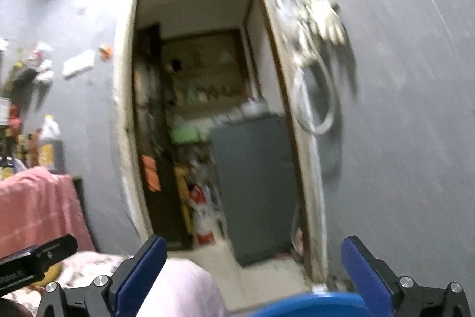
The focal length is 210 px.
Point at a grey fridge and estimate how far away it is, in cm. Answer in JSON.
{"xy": [252, 151], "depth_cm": 114.5}
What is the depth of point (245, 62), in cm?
189.3
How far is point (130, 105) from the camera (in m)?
0.723
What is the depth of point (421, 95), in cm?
35.2
